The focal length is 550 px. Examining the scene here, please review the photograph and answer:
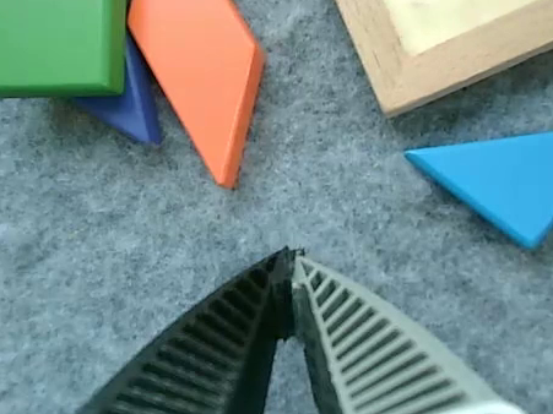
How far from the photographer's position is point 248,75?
126 mm

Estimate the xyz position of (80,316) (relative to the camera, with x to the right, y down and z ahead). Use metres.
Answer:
(-0.049, 0.027, 0.146)

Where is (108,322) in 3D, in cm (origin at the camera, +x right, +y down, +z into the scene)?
(-4.2, 2.9, 14.3)

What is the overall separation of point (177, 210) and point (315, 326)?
5.4cm

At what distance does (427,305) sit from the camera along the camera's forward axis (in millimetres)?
122

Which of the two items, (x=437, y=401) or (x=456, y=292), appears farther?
(x=456, y=292)

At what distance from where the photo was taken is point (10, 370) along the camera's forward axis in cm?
15.1

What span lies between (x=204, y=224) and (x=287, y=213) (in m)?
0.021

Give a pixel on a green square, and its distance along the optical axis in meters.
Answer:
(54, 20), 0.131 meters

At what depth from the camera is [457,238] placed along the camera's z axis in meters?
0.120

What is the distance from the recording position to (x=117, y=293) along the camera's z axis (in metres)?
0.143

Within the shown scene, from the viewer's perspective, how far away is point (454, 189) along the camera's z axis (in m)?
0.114

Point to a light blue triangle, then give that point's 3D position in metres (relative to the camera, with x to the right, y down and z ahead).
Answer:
[525,179], at (0.050, -0.006, 0.108)

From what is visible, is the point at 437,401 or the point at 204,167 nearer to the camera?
the point at 437,401

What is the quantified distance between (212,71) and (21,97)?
0.153ft

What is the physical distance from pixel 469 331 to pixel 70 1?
0.116 metres

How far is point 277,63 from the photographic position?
132 mm

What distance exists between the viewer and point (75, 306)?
146mm

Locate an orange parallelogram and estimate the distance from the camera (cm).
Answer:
(194, 38), 13.0 cm

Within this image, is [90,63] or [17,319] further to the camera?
[17,319]
